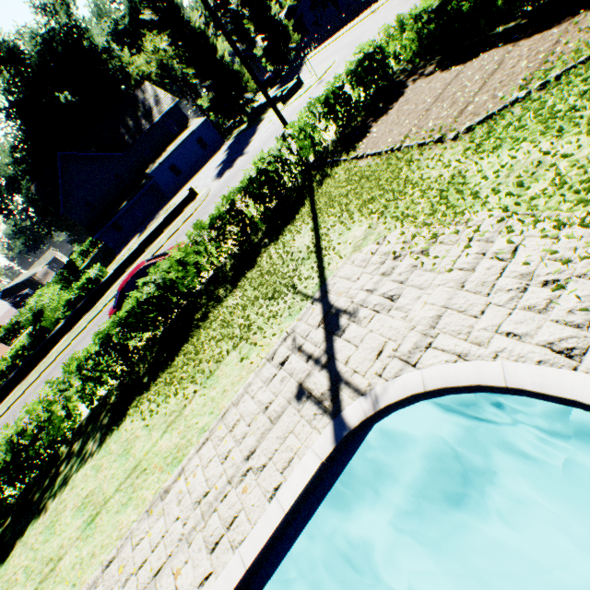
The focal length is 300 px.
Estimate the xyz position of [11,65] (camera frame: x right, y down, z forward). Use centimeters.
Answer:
(-4057, -3279, 4222)

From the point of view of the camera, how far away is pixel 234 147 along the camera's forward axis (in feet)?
101

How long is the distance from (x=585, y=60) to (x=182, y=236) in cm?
1867

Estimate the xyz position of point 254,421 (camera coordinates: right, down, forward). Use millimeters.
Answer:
(-751, 2373, 5523)

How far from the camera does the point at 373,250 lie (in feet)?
21.4

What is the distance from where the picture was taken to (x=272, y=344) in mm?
6645

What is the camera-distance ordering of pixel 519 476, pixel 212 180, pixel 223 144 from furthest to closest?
pixel 223 144 → pixel 212 180 → pixel 519 476

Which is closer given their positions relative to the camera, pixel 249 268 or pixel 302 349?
pixel 302 349

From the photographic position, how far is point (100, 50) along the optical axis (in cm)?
4081

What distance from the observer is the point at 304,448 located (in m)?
4.56

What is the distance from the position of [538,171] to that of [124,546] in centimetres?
1017

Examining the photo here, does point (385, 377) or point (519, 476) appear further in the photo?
point (519, 476)

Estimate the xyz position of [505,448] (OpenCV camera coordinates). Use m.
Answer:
(3.77, 2.75, 5.29)

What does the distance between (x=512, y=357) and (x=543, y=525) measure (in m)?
3.23

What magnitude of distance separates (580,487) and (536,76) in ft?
27.4

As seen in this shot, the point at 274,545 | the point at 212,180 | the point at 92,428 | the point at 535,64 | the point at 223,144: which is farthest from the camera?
the point at 223,144

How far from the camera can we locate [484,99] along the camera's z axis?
7.59 m

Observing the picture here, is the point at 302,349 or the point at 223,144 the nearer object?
the point at 302,349

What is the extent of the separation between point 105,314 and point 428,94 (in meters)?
20.4

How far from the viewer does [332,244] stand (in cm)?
766

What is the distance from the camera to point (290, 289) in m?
7.53

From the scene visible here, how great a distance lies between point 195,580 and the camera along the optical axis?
14.1 ft

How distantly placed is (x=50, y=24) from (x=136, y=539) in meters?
68.1
